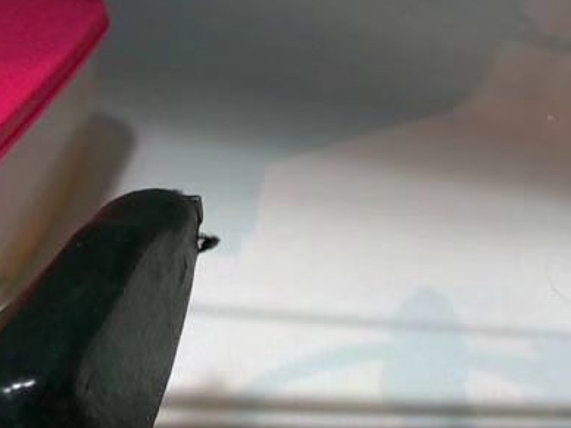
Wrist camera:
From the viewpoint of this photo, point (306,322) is 0.21 m away.
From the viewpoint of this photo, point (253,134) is 0.28 m away.
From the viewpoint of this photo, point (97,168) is 0.24 m away.
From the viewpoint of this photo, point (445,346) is 0.21 m away.
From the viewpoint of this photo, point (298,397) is 0.19 m away.
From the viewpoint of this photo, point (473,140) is 0.32 m away.
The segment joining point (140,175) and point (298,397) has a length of 0.11 m.
